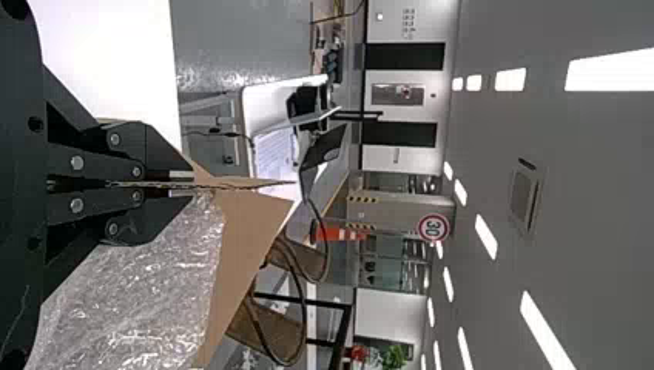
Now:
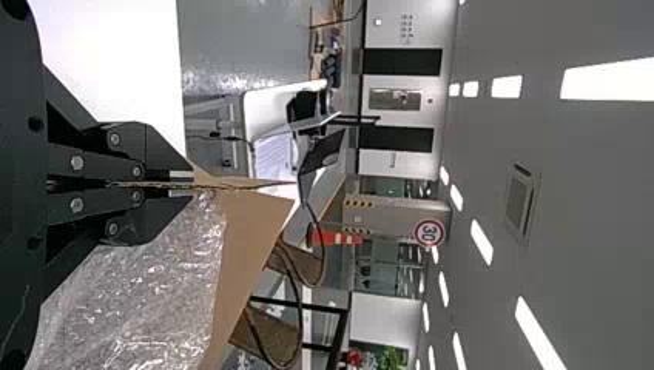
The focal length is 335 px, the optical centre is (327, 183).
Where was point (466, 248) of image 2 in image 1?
[471, 243]
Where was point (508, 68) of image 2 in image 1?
[512, 61]
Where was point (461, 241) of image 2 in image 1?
[466, 236]
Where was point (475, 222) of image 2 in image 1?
[480, 217]
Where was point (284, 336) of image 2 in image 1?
[288, 332]
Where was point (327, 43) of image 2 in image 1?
[329, 39]
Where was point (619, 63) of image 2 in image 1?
[625, 54]
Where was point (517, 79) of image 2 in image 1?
[521, 72]
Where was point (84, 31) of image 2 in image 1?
[72, 24]
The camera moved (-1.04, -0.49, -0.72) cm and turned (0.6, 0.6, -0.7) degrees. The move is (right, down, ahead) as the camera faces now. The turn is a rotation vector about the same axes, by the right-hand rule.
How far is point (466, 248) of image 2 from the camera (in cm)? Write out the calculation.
Same point in image 1: (471, 243)
Lens distortion: small
Without the rotation = (471, 243) rotated by (-0.6, -0.6, 0.7) degrees = (466, 248)
Disparity in x = 466 - 466 = 0 px, too small to triangulate
Estimated depth ~ 602.1 cm
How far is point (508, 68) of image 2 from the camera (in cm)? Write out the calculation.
Same point in image 1: (512, 61)
Lens distortion: small
Without the rotation = (512, 61) rotated by (-0.6, -0.6, 0.7) degrees = (508, 68)
Disparity in x = 508 - 508 = 0 px, too small to triangulate
Estimated depth ~ 457.4 cm
